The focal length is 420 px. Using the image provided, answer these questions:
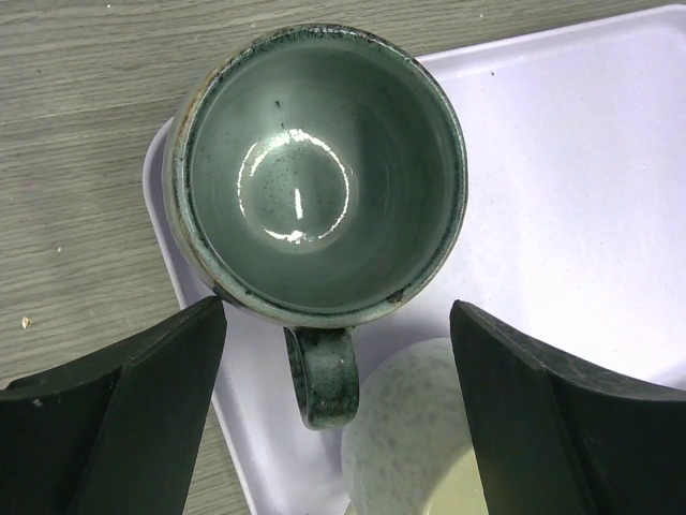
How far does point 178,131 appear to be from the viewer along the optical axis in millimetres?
104

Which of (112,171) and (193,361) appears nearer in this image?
(193,361)

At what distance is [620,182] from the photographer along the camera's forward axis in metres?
0.234

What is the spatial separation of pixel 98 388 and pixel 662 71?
30.0cm

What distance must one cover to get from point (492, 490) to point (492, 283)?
0.130m

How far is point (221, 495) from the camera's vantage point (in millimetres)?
204

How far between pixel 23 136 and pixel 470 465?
20.7 centimetres

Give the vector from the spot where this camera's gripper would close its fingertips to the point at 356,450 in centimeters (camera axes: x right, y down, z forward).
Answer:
(0.7, 5.1, 0.0)

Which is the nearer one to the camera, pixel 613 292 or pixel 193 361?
pixel 193 361

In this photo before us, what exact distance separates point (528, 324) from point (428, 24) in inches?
6.47

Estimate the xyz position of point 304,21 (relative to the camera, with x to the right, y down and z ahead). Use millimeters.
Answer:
(-17, -107, 189)

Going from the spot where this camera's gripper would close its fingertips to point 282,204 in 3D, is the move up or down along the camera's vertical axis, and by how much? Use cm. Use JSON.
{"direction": "up", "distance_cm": 3.9}

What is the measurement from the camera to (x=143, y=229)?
7.20 inches

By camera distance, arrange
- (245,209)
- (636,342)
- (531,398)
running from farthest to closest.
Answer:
1. (636,342)
2. (245,209)
3. (531,398)

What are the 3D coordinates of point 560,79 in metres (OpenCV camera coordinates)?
(0.114, -0.094, 0.218)

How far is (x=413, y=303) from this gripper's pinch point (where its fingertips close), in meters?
0.075

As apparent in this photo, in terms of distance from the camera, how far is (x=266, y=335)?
19.9 cm

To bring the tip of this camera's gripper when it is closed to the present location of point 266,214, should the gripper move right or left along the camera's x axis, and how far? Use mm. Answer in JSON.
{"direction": "left", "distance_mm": 28}

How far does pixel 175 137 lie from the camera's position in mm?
104

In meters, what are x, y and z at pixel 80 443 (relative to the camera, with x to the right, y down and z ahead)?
(-0.043, 0.030, 0.068)

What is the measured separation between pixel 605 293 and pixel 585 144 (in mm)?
85

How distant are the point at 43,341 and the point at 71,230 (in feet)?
0.163

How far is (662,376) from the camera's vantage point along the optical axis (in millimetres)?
257

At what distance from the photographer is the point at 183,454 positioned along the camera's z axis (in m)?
0.112

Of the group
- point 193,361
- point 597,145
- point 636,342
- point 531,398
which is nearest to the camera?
point 531,398

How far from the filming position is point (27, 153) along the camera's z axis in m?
0.170

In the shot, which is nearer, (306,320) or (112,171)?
(306,320)
